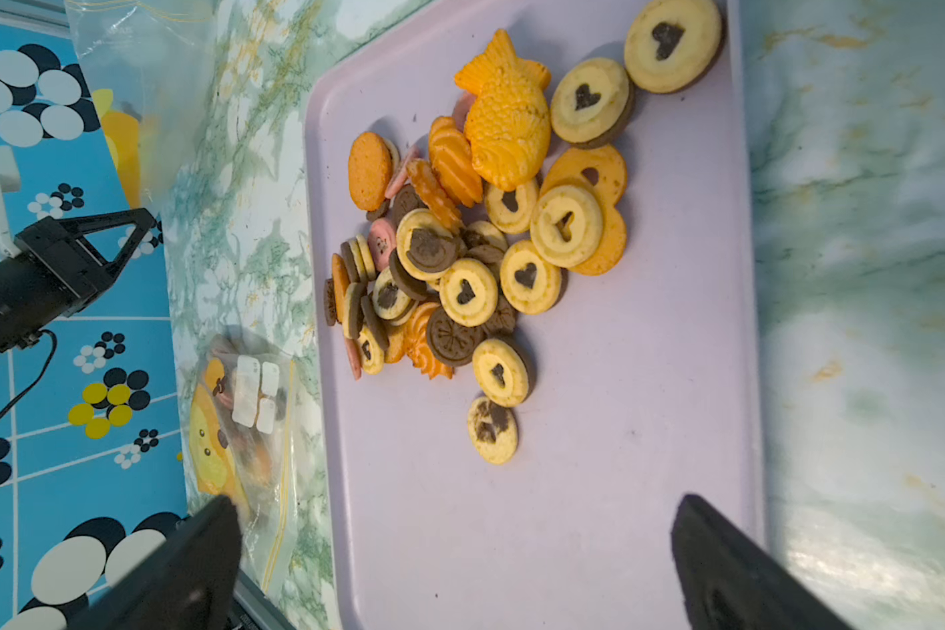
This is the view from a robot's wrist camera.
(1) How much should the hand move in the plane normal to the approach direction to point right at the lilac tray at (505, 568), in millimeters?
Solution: Right 30mm / down 135mm
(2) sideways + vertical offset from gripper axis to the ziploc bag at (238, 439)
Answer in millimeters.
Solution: Left 186mm / down 221mm
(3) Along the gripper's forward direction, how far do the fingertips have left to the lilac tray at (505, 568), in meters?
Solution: 0.07m
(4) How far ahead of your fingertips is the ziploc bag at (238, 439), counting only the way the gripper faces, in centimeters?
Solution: 23cm
